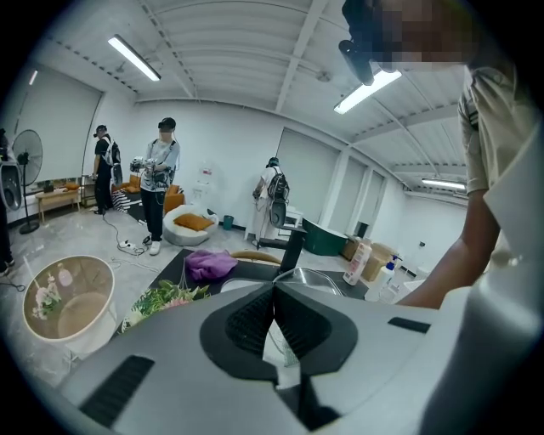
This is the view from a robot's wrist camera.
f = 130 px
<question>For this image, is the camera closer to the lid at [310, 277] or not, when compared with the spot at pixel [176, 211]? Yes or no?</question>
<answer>Yes</answer>
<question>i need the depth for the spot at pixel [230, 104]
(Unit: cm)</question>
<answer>Looks like 221.3 cm.</answer>
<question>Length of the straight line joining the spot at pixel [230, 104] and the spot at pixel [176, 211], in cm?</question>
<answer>That's roughly 252.3 cm.</answer>
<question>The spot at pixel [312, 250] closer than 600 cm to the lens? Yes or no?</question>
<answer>Yes</answer>
